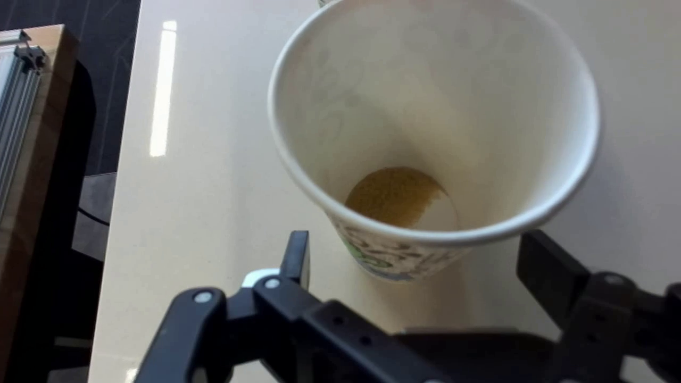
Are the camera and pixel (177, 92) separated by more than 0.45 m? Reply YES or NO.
NO
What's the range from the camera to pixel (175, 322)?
9.2 cm
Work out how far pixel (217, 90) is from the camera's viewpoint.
25.6 cm
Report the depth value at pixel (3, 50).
42.2 cm
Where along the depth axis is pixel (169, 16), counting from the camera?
28.6 cm
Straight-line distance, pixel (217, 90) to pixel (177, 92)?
2.7 cm
